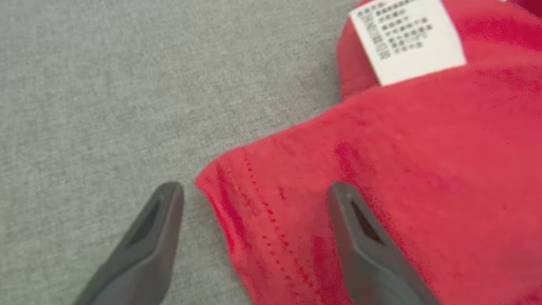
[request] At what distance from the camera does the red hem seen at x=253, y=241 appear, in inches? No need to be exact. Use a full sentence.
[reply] In this image, the depth of the red hem seen at x=253, y=241 is roughly 4 in.
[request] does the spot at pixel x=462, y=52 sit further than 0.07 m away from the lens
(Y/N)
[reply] Y
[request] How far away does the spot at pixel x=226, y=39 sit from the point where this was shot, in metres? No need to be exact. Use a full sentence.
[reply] The spot at pixel x=226, y=39 sits 0.16 m from the camera.
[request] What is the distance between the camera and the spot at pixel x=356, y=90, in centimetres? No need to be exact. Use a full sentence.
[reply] Relative to the camera, the spot at pixel x=356, y=90 sits at a depth of 13 cm.
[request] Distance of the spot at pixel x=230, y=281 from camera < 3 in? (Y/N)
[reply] N
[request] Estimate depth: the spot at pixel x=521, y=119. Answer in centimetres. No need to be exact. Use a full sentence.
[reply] In camera coordinates, the spot at pixel x=521, y=119 has a depth of 11 cm.
